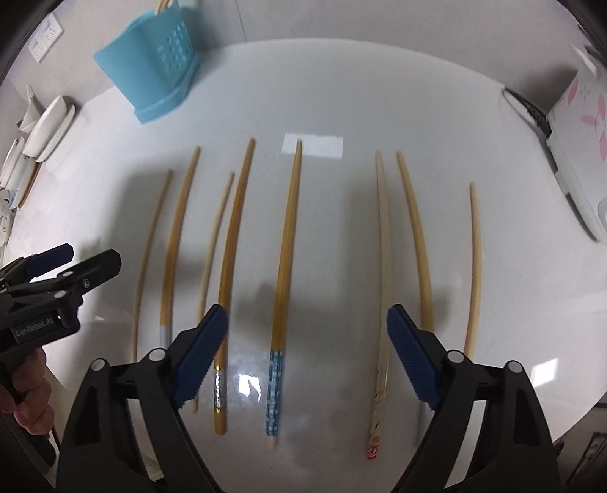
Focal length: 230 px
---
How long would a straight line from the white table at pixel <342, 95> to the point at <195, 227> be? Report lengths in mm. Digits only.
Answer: 190
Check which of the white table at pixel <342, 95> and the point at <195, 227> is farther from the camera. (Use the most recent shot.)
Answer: white table at pixel <342, 95>
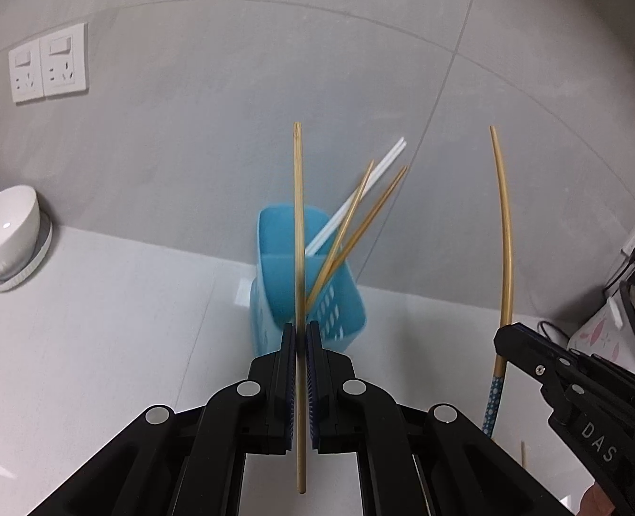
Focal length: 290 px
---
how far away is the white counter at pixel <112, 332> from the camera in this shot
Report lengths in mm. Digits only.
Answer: 280
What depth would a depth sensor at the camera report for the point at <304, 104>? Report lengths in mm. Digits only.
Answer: 250
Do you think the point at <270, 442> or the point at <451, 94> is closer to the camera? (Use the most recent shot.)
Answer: point at <270, 442>
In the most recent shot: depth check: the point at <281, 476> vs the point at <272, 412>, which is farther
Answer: point at <281, 476>
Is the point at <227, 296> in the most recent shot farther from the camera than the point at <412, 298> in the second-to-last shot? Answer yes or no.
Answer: Yes.
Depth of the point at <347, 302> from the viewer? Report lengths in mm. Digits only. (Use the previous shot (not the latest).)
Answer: 146
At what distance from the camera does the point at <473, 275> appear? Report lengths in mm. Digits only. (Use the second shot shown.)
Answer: 403
